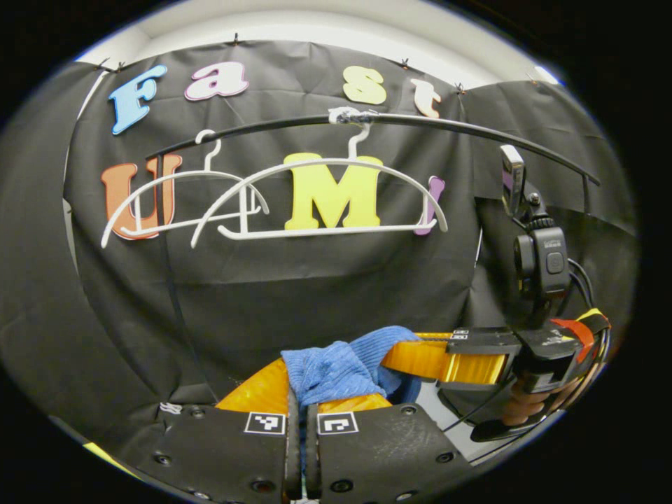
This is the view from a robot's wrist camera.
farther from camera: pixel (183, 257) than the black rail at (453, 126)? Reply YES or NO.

YES

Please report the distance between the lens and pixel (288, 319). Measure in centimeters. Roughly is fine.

Around 73cm.

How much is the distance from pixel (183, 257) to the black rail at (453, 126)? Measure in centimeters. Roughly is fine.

Estimated: 71cm.

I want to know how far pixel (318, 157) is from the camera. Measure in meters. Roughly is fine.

0.64m.

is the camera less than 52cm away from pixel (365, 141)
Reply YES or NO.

NO

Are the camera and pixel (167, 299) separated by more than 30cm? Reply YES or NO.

YES

